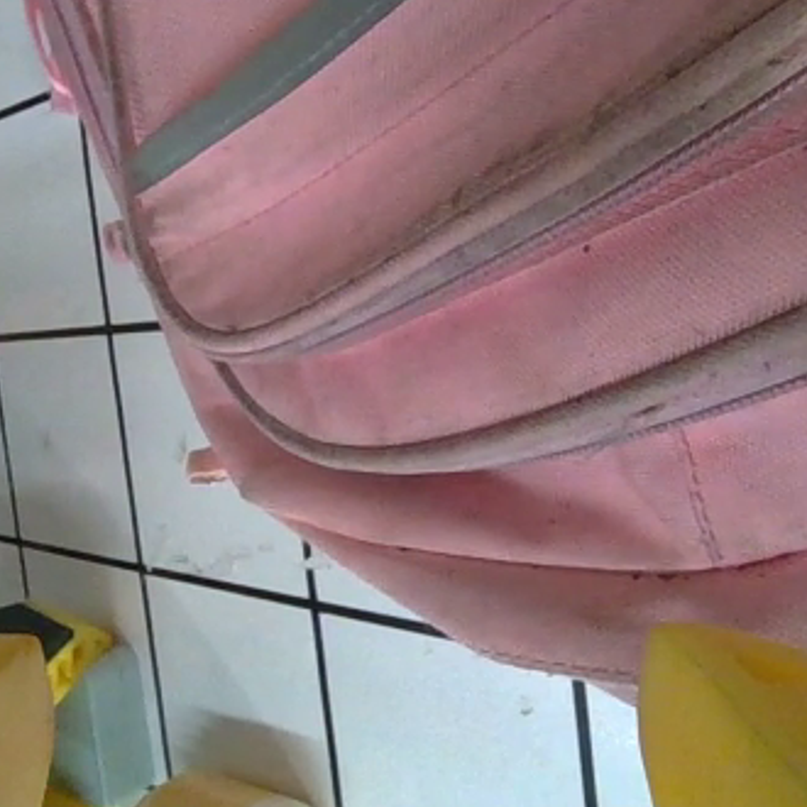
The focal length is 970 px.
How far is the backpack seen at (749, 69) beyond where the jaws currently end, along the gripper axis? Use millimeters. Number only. 69
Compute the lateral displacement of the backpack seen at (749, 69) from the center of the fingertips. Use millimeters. 58 to the right
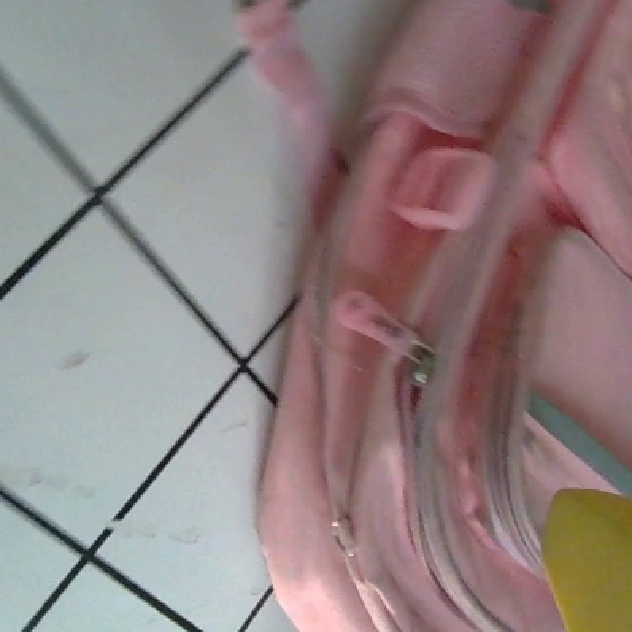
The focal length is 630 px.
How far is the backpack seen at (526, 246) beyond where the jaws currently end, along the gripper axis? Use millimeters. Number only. 184
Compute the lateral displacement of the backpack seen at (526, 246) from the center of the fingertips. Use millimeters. 127 to the right
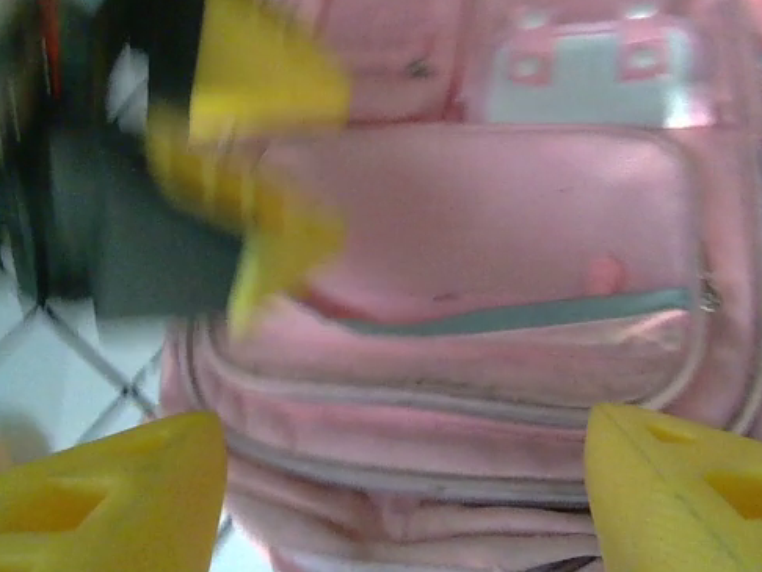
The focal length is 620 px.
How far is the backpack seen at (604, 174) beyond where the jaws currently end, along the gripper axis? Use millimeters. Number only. 203
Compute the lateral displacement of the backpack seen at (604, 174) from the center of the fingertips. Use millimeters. 101 to the right
